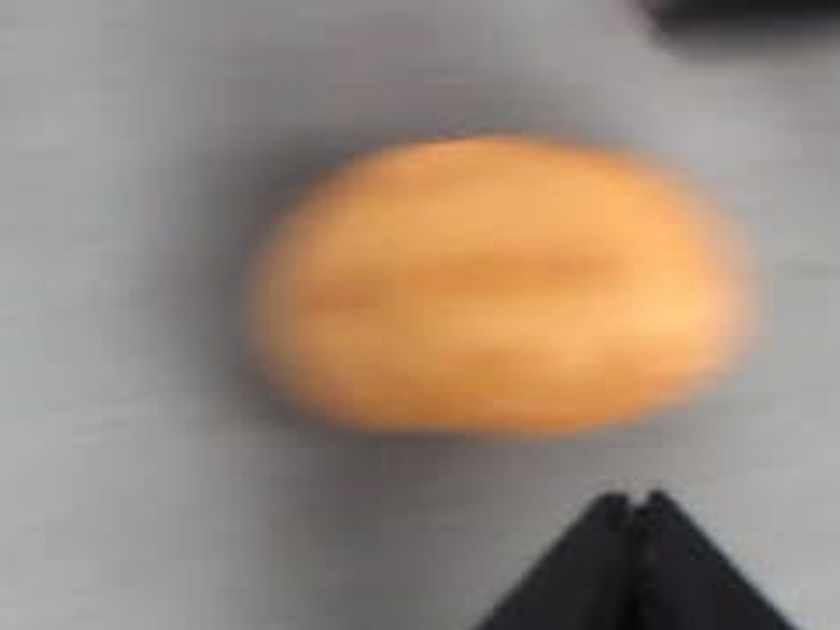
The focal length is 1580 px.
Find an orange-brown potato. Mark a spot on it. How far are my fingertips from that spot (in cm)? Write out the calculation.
Where the fingertips would meet: at (644, 608), depth ≈ 12.3 cm
Orange-brown potato: at (484, 285), depth ≈ 30.1 cm
Ahead = object depth - fingertip depth = 30.1 - 12.3 = 17.8 cm
Right of the fingertips ≈ -2.9 cm
Down from the fingertips ≈ -1.8 cm
Distance = √(ahead² + right² + down²) = √(17.8² + (-2.9)² + (-1.8)²) = 18.1 cm
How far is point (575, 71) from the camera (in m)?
0.380
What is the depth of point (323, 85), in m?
0.375
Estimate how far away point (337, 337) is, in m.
0.312
